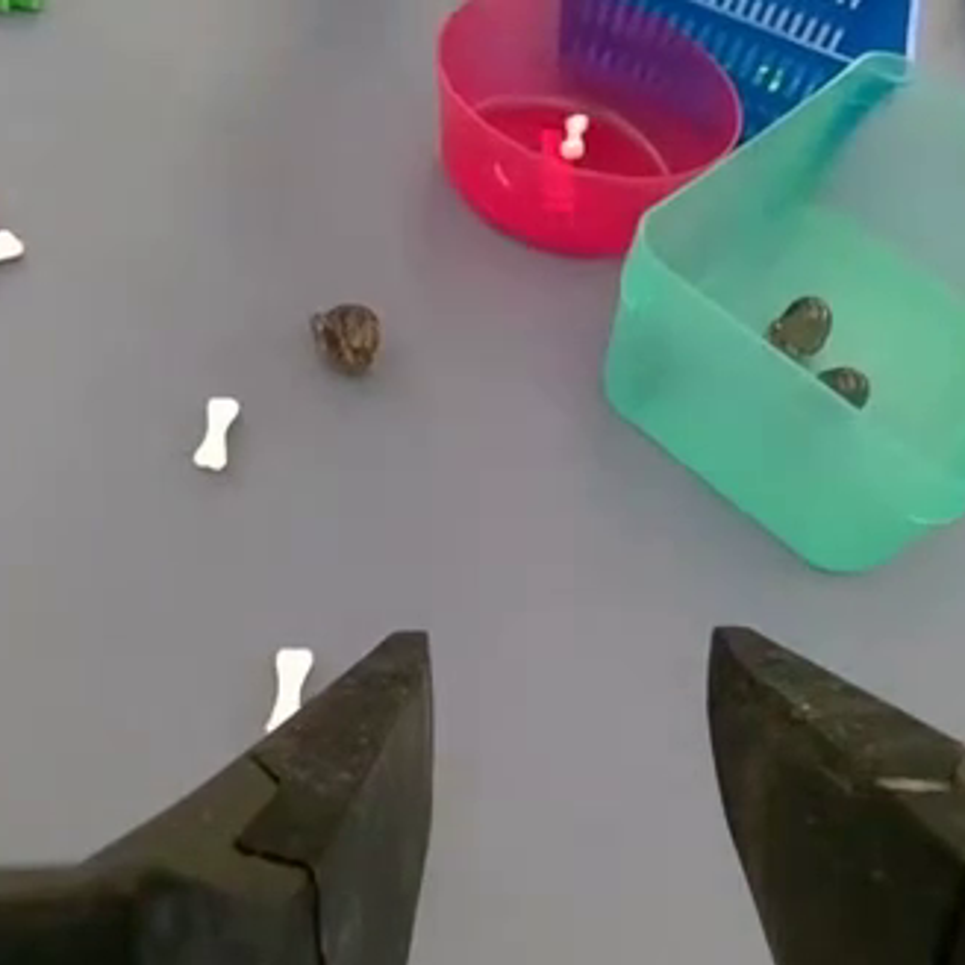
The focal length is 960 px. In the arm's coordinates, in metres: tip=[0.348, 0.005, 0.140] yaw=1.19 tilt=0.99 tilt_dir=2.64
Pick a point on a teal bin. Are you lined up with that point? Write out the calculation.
Teal bin: pixel (895, 207)
Going straight down, the gripper lands at: (415, 952)
Offset right in the image ≈ 0.187 m
Offset up in the image ≈ 0.290 m
Image right, in the arm's axes = (cos(yaw), sin(yaw)) = (cos(1.19), sin(1.19)) = (0.372, 0.928)
Image up, in the arm's axes = (-sin(yaw), cos(yaw)) = (-0.928, 0.372)
Move = offset right · image right + offset up · image up = 0.187 · (0.372, 0.928) + 0.290 · (-0.928, 0.372) = (-0.200, 0.281) m
New position = tip + move = (0.348, 0.005) + (-0.200, 0.281) = (0.148, 0.286) m
Length of the move = √((-0.200)² + 0.281²) = 0.345 m
Lined up (within 0.02 m)? 0.345 ≥ 0.02, so no
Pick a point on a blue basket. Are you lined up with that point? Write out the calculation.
Blue basket: pixel (784, 45)
Going straight down, the gripper lands at: (415, 952)
Offset right in the image ≈ 0.126 m
Offset up in the image ≈ 0.327 m
Image right, in the arm's axes = (cos(yaw), sin(yaw)) = (cos(1.19), sin(1.19)) = (0.372, 0.928)
Image up, in the arm's axes = (-sin(yaw), cos(yaw)) = (-0.928, 0.372)
Move = offset right · image right + offset up · image up = 0.126 · (0.372, 0.928) + 0.327 · (-0.928, 0.372) = (-0.257, 0.239) m
New position = tip + move = (0.348, 0.005) + (-0.257, 0.239) = (0.091, 0.244) m
Length of the move = √((-0.257)² + 0.239²) = 0.351 m
Lined up (within 0.02 m)? 0.351 ≥ 0.02, so no
